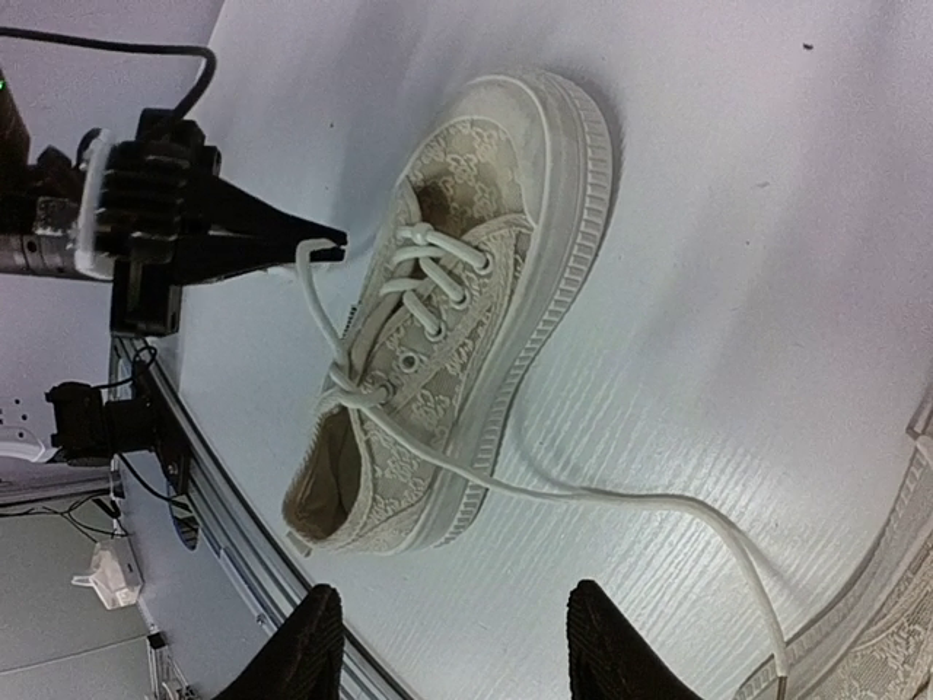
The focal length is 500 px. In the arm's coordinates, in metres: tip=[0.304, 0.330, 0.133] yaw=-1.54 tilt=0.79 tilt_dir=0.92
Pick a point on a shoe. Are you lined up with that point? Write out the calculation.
Shoe: pixel (487, 241)
Spot straight below the gripper: (467, 602)
Offset right in the image ≈ -0.049 m (measured parallel to the ground, though from here the point appears right of the landing spot)
Offset up in the image ≈ 0.094 m
Image right, in the arm's axes = (cos(yaw), sin(yaw)) = (cos(-1.54), sin(-1.54)) = (0.031, -1.000)
Image up, in the arm's axes = (-sin(yaw), cos(yaw)) = (1.000, 0.031)
Move = offset right × image right + offset up × image up = -0.049 × (0.031, -1.000) + 0.094 × (1.000, 0.031) = (0.092, 0.052) m
Target = tip + move = (0.304, 0.330) + (0.092, 0.052) = (0.396, 0.382) m
Length of the move = √(0.092² + 0.052²) = 0.106 m
Lined up (within 0.02 m)? 0.106 ≥ 0.02, so no
